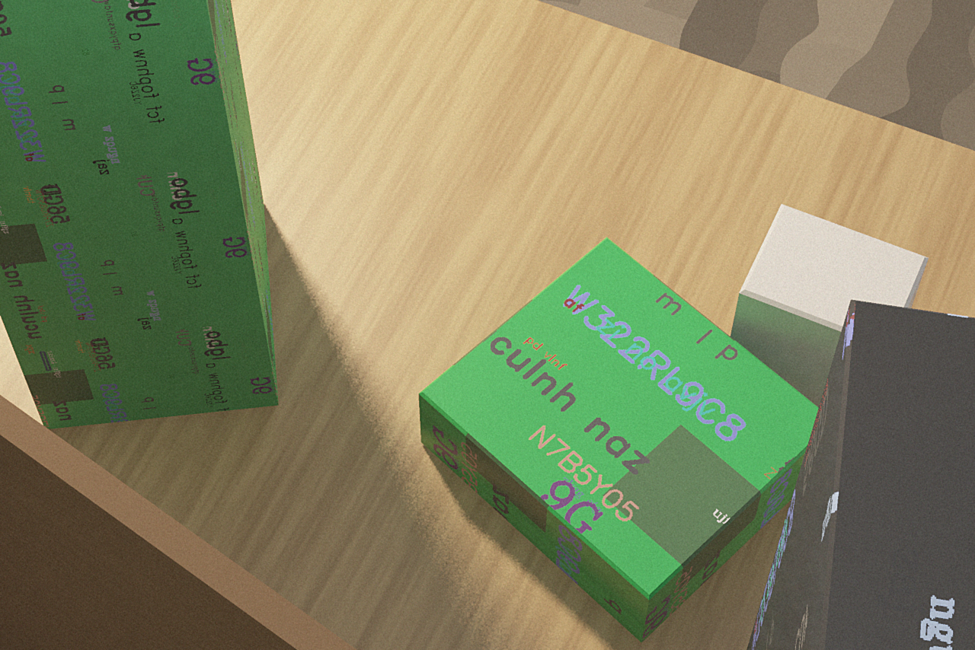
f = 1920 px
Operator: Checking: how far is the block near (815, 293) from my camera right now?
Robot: 49.1 centimeters
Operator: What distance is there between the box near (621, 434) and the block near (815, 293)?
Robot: 6.2 centimeters
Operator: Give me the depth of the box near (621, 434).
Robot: 48.5 centimeters
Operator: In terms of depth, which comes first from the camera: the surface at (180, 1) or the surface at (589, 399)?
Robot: the surface at (180, 1)
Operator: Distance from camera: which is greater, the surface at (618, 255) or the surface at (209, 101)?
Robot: the surface at (618, 255)
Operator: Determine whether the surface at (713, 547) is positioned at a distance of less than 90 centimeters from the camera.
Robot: yep
